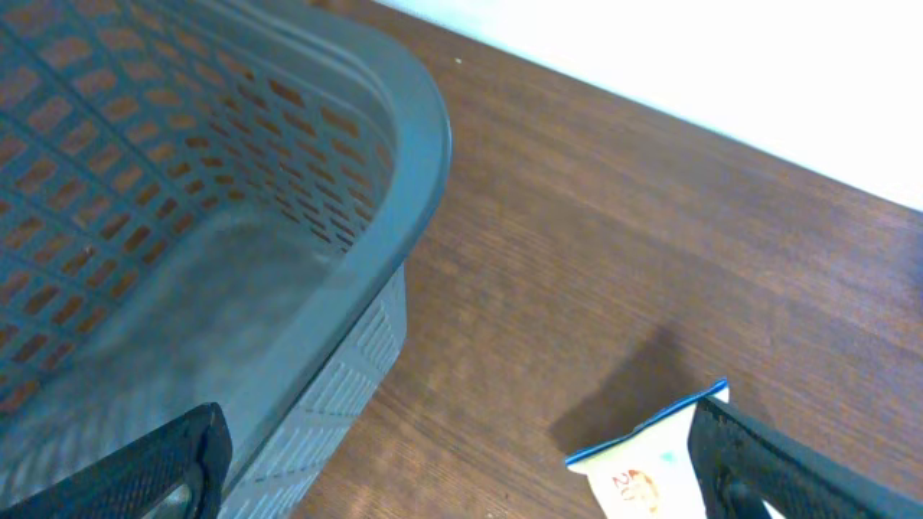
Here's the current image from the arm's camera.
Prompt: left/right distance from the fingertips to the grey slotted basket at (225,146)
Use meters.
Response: 0.194 meters to the left

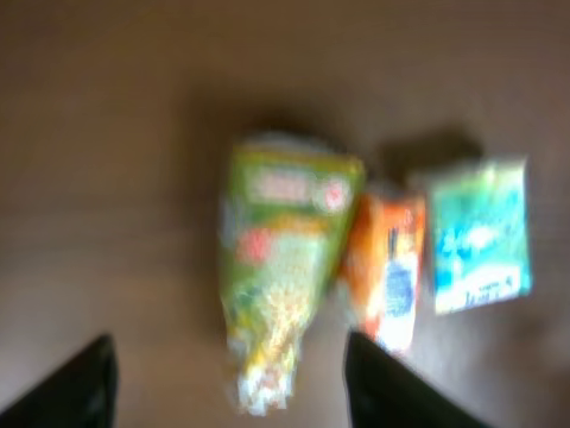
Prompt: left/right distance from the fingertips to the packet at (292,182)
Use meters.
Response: 0.022 meters to the right

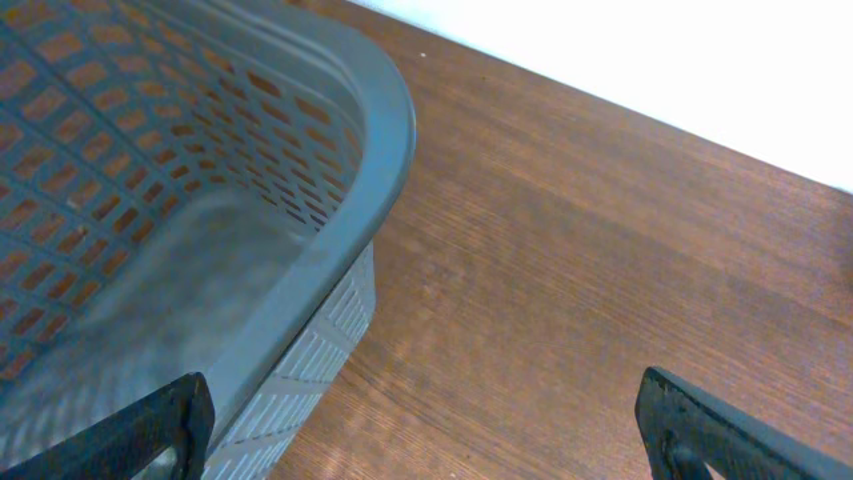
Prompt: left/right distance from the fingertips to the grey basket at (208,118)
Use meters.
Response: 0.176 meters to the left

